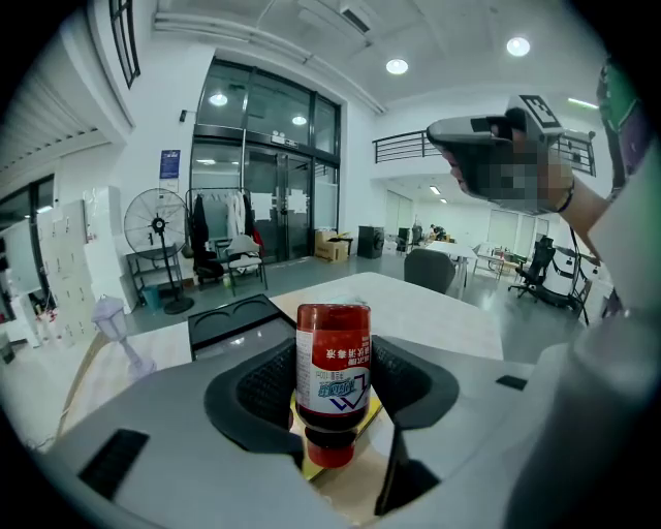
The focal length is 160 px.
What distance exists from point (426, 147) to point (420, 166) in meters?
0.654

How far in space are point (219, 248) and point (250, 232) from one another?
98.6 centimetres

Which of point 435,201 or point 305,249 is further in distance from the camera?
point 435,201

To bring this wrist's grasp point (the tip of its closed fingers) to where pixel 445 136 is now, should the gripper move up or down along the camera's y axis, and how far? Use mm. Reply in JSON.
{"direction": "up", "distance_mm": 205}

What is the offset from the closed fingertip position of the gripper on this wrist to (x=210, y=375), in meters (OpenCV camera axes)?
(-0.209, 0.136, 0.081)

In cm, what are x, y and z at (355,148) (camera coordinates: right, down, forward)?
(79.1, -349.8, 409.4)

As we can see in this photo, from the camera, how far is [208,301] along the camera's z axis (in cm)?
185.0

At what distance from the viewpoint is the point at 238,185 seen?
103.68 inches

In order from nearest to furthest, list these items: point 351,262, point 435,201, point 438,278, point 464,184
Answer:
point 464,184
point 438,278
point 351,262
point 435,201

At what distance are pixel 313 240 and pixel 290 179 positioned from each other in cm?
165.2

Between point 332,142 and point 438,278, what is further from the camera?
point 332,142

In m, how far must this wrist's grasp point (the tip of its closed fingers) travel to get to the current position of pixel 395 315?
0.445

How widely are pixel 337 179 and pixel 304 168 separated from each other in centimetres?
119.3

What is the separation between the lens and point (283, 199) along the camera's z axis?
3384 millimetres

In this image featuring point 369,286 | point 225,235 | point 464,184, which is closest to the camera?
point 464,184

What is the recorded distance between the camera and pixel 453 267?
109.2 centimetres

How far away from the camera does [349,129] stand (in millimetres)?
3754

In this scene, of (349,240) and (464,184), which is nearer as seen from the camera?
(464,184)

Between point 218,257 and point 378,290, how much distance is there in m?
3.408

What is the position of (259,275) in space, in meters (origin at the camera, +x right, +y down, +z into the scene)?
(-1.329, 0.233, 2.818)

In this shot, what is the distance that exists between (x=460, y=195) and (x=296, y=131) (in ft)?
21.337

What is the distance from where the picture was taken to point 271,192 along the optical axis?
3152 mm

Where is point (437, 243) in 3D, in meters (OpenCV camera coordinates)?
(1.764, -0.326, 2.259)

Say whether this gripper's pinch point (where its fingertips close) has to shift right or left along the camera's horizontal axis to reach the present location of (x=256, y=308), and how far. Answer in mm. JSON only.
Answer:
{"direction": "left", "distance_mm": 193}

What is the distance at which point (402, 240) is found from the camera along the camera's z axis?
6.237m

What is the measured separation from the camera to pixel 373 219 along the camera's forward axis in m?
5.477

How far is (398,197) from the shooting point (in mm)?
6745
